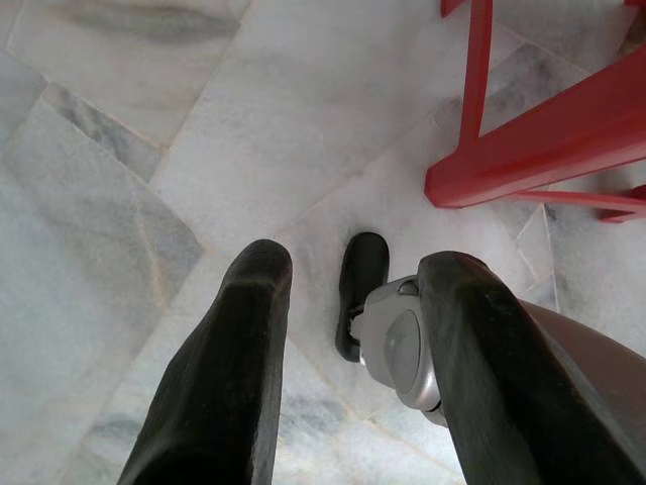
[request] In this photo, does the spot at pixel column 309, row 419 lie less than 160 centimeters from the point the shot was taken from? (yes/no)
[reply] yes
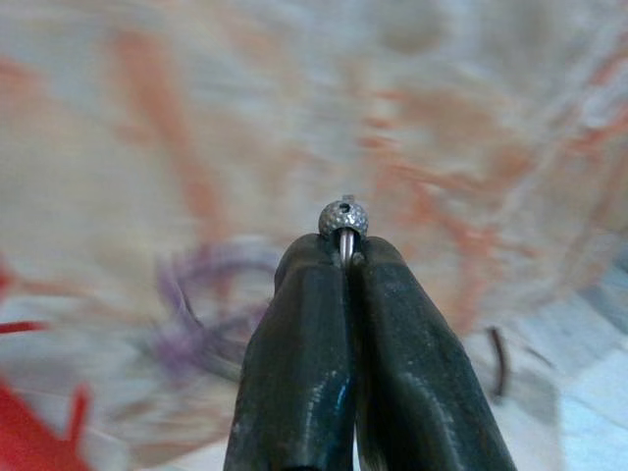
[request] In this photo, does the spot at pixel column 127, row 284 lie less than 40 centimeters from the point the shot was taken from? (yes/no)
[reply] yes
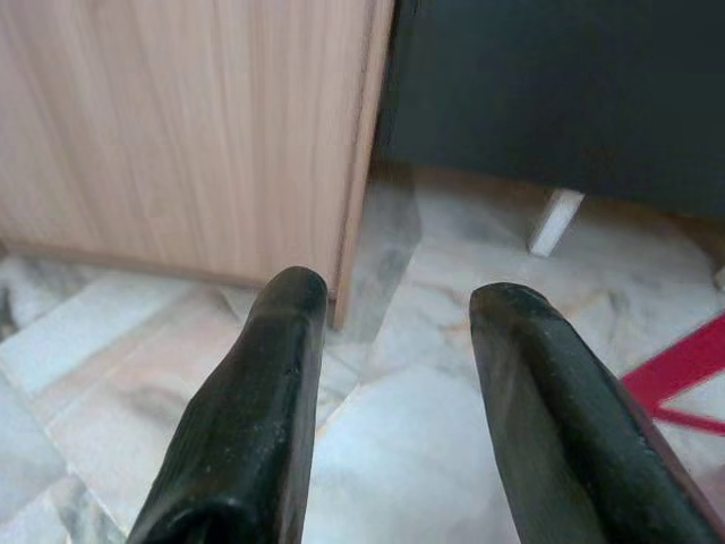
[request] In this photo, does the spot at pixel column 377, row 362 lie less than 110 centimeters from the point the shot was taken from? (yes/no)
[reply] yes
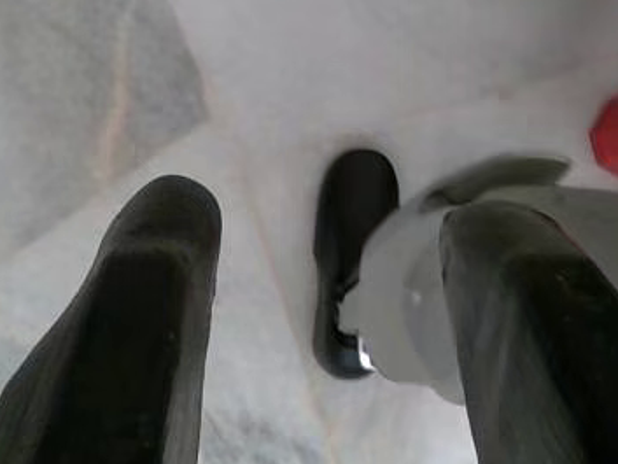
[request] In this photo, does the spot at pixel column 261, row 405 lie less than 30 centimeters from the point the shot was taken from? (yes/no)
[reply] no
